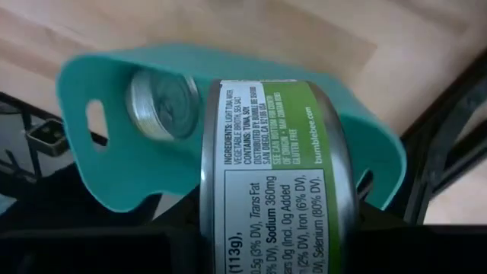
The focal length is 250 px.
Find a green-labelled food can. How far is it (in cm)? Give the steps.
Pixel: (274, 175)
Edge pixels: (202, 176), (350, 176)
Span in the image = 350 - 202 = 148 px
True span: about 3.8 cm
Distance = focal length * true span / span in the image = 250 * 3.8 / 148 = 6.4 cm
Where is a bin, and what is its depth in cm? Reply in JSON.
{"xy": [91, 179], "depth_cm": 25.3}
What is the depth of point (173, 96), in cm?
28.4
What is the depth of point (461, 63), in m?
0.23
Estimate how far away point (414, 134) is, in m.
0.26
